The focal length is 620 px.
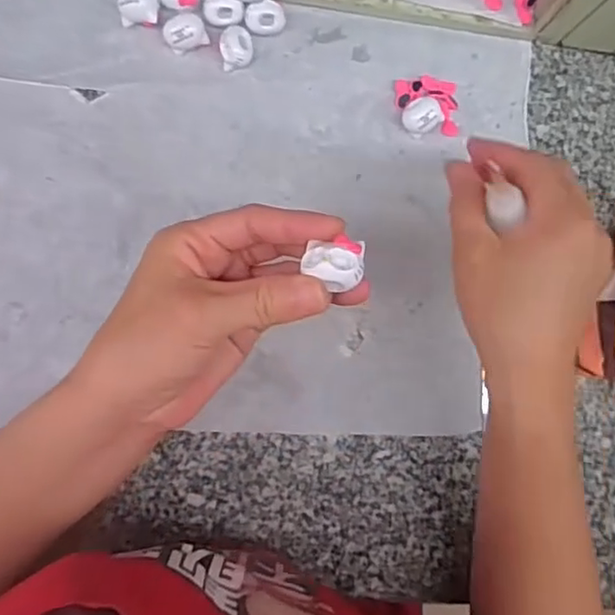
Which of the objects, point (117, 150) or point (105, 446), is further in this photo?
point (117, 150)

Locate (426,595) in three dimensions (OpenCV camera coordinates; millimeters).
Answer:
(77, 183, 407)

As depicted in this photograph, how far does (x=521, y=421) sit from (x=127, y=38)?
0.329 meters

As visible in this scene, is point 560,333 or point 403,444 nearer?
point 560,333

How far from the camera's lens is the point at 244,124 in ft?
1.293

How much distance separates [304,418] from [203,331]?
171 millimetres

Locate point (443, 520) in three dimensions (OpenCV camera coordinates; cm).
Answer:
(8.9, 13.7, 40.9)

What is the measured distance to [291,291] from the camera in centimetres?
25.0

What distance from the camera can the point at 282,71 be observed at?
15.54 inches

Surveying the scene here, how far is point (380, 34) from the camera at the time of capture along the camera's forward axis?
401mm

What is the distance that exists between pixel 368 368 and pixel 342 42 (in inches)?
8.54

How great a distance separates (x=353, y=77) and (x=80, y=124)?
179mm

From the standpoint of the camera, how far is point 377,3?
397 millimetres

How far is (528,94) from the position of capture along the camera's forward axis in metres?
0.417

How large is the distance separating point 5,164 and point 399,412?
0.294m

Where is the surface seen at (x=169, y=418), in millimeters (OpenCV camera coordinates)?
(-60, 48, 278)

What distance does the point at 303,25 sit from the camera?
0.400 metres

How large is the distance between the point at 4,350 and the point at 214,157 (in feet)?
0.565

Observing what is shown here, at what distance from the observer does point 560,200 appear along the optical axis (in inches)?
10.61

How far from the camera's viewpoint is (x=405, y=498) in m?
0.408
